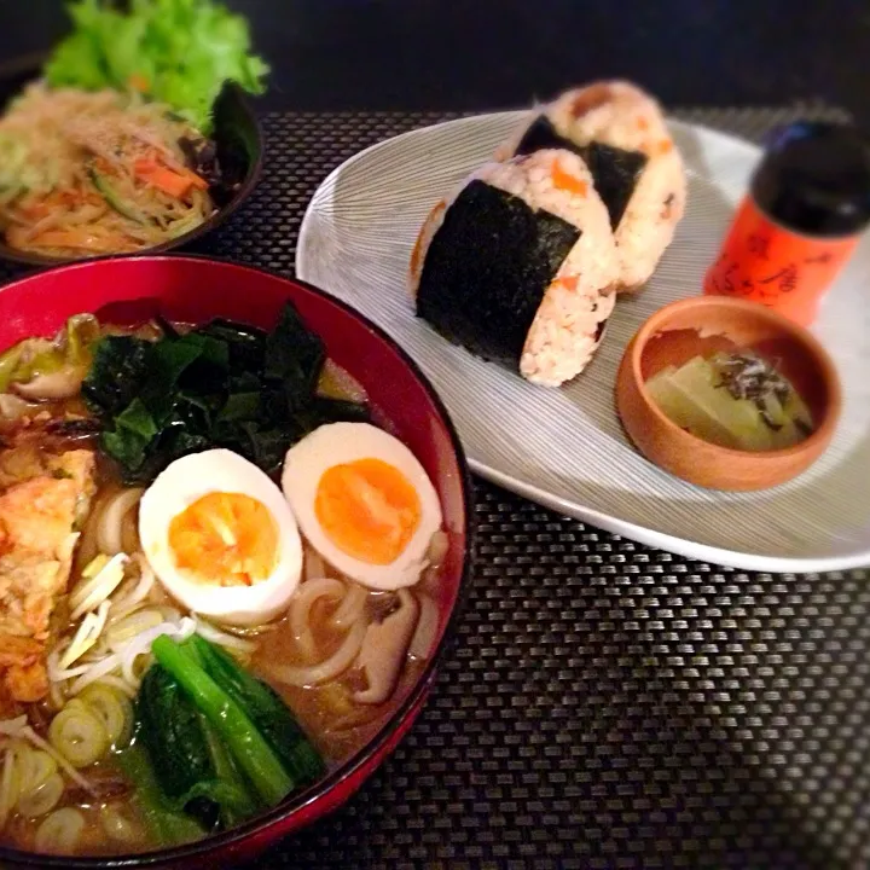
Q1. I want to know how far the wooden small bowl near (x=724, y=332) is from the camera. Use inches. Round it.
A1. 15 in

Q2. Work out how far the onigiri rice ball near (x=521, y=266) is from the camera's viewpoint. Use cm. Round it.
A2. 39 cm

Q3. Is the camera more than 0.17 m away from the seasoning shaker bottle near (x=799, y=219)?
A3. yes

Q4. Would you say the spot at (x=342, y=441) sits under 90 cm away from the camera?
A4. yes

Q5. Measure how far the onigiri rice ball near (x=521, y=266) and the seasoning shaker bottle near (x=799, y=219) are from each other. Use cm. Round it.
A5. 10 cm

